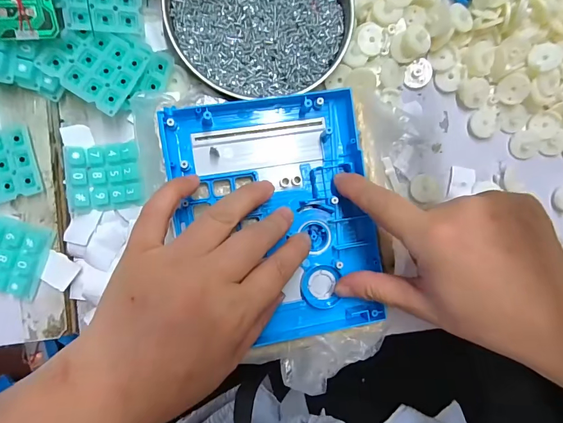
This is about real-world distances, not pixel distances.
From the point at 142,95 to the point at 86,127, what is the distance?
0.183ft

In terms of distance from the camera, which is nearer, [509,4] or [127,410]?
[127,410]

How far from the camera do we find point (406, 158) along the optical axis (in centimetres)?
28.3

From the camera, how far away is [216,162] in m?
0.246

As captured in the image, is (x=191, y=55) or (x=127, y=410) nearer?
(x=127, y=410)

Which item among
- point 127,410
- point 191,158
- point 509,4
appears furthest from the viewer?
point 509,4

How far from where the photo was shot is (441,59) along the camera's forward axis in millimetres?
289

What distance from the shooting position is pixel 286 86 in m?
0.275

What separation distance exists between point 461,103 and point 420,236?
0.547ft

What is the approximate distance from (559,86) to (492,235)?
0.626 ft

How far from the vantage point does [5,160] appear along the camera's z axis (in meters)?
0.241

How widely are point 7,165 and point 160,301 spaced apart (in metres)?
0.163

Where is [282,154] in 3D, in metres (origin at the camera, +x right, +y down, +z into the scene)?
(0.001, -0.041, 0.255)

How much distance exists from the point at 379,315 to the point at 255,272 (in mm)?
102

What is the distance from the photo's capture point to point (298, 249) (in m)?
0.228

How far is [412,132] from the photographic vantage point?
0.278 m

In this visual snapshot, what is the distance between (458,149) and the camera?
0.296 metres

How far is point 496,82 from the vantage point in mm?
291

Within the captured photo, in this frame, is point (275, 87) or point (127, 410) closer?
point (127, 410)

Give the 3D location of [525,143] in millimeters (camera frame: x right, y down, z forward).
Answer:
(204, -57, 295)

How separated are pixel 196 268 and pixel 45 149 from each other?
0.161 metres

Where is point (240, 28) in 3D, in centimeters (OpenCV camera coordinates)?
(-3.2, -14.2, 27.4)

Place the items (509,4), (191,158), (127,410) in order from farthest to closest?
(509,4)
(191,158)
(127,410)
